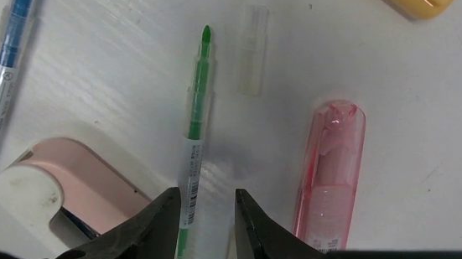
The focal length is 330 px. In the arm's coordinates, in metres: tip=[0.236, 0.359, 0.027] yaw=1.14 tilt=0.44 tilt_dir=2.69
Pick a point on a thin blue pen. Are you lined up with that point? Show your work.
Thin blue pen: pixel (18, 14)
Spot straight below the gripper: (206, 185)
Offset right in the image ≈ -0.068 m
Offset up in the image ≈ 0.076 m
Image right, in the arm's axes = (cos(yaw), sin(yaw)) = (cos(1.14), sin(1.14)) = (0.418, 0.909)
Image up, in the arm's axes = (-sin(yaw), cos(yaw)) = (-0.909, 0.418)
Move = offset right × image right + offset up × image up = -0.068 × (0.418, 0.909) + 0.076 × (-0.909, 0.418) = (-0.098, -0.030) m
Target = tip + move = (0.236, 0.359) + (-0.098, -0.030) = (0.138, 0.329) m
Distance to move = √((-0.098)² + (-0.030)²) = 0.102 m
Lined up (within 0.02 m)? 0.102 ≥ 0.02, so no
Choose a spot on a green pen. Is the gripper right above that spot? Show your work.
Green pen: pixel (199, 95)
Spot straight below the gripper: (206, 185)
Offset right in the image ≈ -0.003 m
Offset up in the image ≈ 0.044 m
Image right, in the arm's axes = (cos(yaw), sin(yaw)) = (cos(1.14), sin(1.14)) = (0.418, 0.909)
Image up, in the arm's axes = (-sin(yaw), cos(yaw)) = (-0.909, 0.418)
Move = offset right × image right + offset up × image up = -0.003 × (0.418, 0.909) + 0.044 × (-0.909, 0.418) = (-0.041, 0.016) m
Target = tip + move = (0.236, 0.359) + (-0.041, 0.016) = (0.195, 0.375) m
Distance to move = √((-0.041)² + 0.016²) = 0.044 m
Lined up (within 0.02 m)? 0.044 ≥ 0.02, so no
